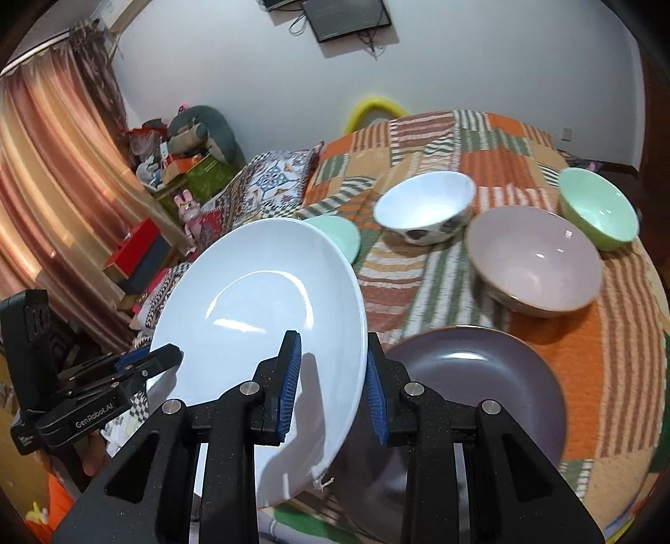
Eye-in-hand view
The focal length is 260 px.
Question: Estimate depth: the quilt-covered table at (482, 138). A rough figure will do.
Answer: 48 cm

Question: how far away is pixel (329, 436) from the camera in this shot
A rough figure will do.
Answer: 9 cm

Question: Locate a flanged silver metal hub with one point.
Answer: No flanged silver metal hub visible

